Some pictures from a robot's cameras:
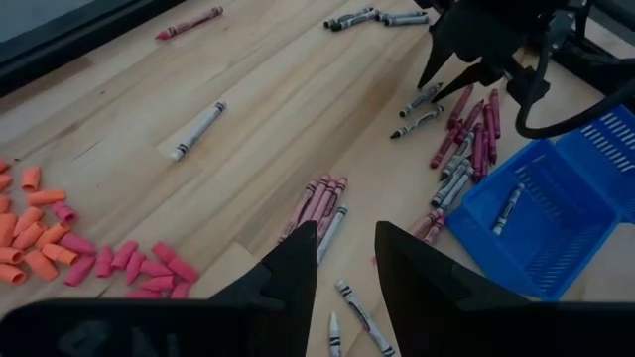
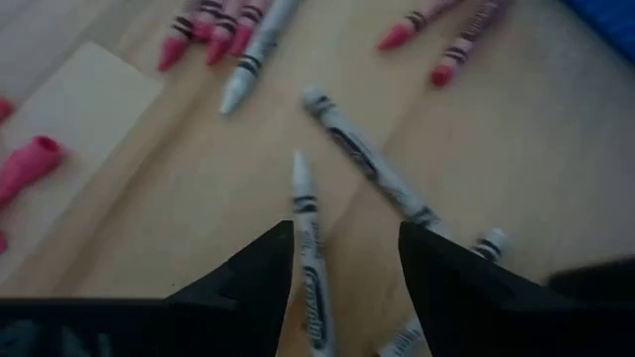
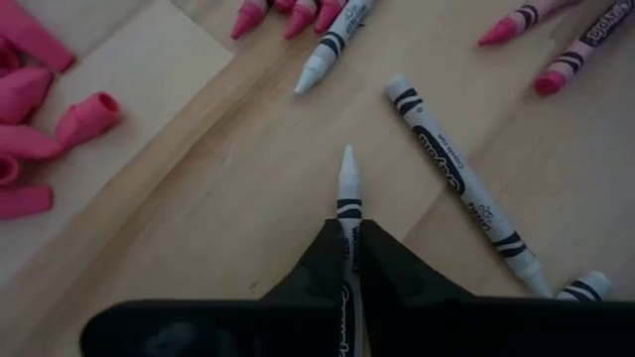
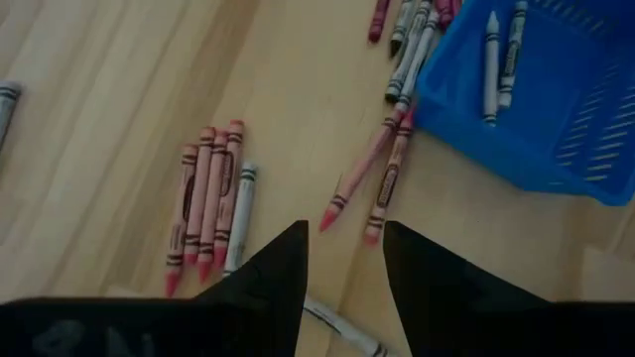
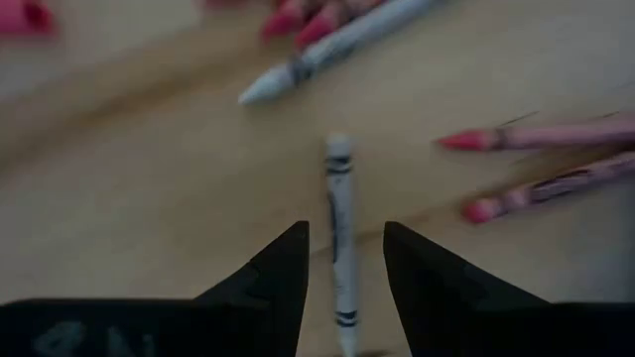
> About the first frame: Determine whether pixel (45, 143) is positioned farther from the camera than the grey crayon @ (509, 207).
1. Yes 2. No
2.
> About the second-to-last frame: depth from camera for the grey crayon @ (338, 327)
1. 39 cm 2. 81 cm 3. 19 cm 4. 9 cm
3.
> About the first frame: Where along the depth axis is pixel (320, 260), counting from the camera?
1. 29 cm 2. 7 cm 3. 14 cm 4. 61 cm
1.
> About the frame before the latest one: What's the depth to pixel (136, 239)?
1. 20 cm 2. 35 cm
1.
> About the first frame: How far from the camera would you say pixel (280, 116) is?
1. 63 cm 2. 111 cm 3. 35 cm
3.
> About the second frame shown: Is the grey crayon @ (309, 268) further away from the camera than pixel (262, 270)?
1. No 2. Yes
2.
